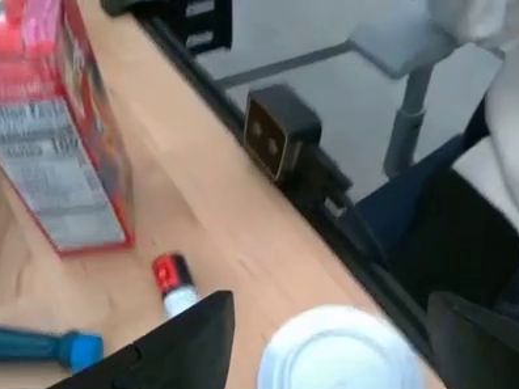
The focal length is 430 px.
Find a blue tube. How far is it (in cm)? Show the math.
Position in the image: (21, 346)
Endpoints: (23, 361), (26, 329)
Size in the image = sqrt((26 - 23)^2 + (361 - 329)^2) = 32 px
Physical size: about 1.5 cm
Depth = focal length * physical size / size in the image = 430 * 1.5 / 32 = 20.2 cm
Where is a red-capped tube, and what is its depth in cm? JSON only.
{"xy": [176, 278], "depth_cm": 22.1}
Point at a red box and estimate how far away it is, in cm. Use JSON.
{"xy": [37, 125], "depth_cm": 16.6}
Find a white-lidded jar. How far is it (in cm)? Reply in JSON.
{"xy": [341, 388], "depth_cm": 10.9}
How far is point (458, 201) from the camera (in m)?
0.540
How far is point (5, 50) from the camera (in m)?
0.150
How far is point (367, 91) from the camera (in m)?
1.678
